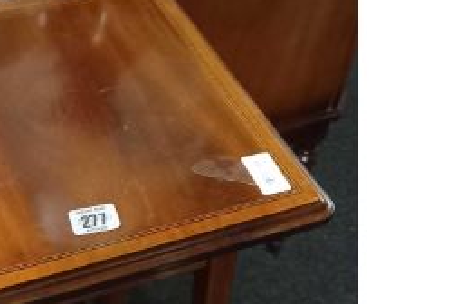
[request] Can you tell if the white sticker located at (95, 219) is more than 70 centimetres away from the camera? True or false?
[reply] True.
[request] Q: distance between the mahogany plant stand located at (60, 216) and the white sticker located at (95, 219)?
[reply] It comes to 3.2 centimetres.
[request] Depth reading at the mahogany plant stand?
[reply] Looks like 100.3 centimetres.
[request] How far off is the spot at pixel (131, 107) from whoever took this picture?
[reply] The camera is 109.4 centimetres from the spot at pixel (131, 107).
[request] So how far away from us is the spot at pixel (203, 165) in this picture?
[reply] Looks like 104.6 centimetres.
